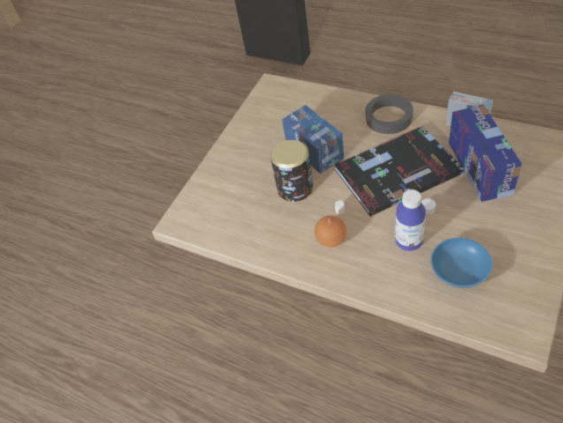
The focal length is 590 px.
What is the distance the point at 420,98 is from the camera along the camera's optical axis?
2.33 meters

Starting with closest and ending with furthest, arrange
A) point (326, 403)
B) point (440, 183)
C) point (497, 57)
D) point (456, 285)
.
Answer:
point (456, 285) → point (440, 183) → point (326, 403) → point (497, 57)

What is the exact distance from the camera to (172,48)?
277.0 cm

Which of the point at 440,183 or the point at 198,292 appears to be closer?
the point at 440,183

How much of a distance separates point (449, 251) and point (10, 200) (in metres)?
1.84

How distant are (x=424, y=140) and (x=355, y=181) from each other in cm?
17.7

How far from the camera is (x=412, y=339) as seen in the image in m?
1.71

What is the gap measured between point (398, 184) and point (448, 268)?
20.4 cm

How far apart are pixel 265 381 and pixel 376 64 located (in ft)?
4.72

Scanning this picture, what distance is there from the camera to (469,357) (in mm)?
1657

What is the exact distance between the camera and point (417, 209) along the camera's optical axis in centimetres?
100.9

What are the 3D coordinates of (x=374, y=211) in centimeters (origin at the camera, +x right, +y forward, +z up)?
(17.9, 114.0, -0.1)

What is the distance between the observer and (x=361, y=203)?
1.17 m

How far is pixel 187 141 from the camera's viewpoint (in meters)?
2.36

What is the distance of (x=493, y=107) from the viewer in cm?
225.0

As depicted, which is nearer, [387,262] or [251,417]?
[387,262]

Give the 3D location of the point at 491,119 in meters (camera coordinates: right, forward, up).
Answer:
(0.402, 1.143, 0.176)

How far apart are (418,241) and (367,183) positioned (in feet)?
0.57

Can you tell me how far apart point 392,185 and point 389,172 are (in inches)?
1.40

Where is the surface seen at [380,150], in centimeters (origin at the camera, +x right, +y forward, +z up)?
(20.5, 123.1, 12.7)

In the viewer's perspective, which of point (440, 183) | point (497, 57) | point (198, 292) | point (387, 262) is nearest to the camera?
point (387, 262)

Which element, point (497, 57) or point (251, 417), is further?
point (497, 57)

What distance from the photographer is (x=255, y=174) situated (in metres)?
1.25
